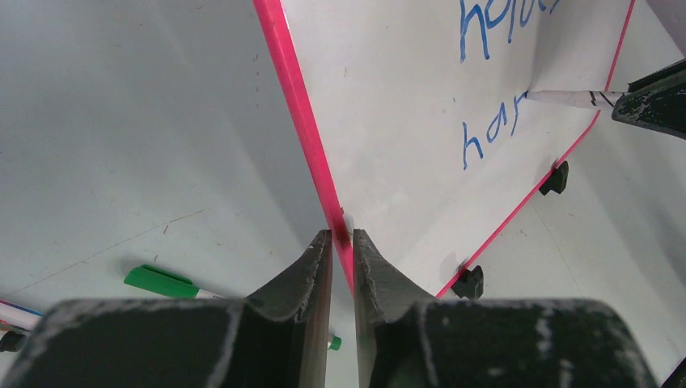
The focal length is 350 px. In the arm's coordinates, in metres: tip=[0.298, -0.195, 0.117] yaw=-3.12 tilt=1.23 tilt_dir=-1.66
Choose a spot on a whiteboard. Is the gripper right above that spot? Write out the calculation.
Whiteboard: at (417, 70)
Spot straight below the gripper: (294, 272)
Gap right in the image ~ 0.020 m
Gap up in the image ~ 0.062 m
Image right, in the arm's axes = (cos(yaw), sin(yaw)) = (cos(-3.12), sin(-3.12)) = (-1.000, -0.022)
Image up, in the arm's axes = (-sin(yaw), cos(yaw)) = (0.022, -1.000)
Move = gap right * image right + gap up * image up = 0.020 * (-1.000, -0.022) + 0.062 * (0.022, -1.000) = (-0.019, -0.062) m
New position = tip + move = (0.298, -0.195) + (-0.019, -0.062) = (0.279, -0.257) m
Distance to move = sqrt((-0.019)**2 + (-0.062)**2) = 0.065 m
Lined up (within 0.02 m)? 0.065 >= 0.02, so no
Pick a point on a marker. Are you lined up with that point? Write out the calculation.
Marker: at (589, 100)
Spot straight below the gripper: (294, 272)
Gap right in the image ~ 0.140 m
Gap up in the image ~ 0.083 m
Image right, in the arm's axes = (cos(yaw), sin(yaw)) = (cos(-3.12), sin(-3.12)) = (-1.000, -0.022)
Image up, in the arm's axes = (-sin(yaw), cos(yaw)) = (0.022, -1.000)
Move = gap right * image right + gap up * image up = 0.140 * (-1.000, -0.022) + 0.083 * (0.022, -1.000) = (-0.138, -0.086) m
New position = tip + move = (0.298, -0.195) + (-0.138, -0.086) = (0.160, -0.281) m
Distance to move = sqrt((-0.138)**2 + (-0.086)**2) = 0.163 m
Lined up (within 0.02 m)? 0.163 >= 0.02, so no
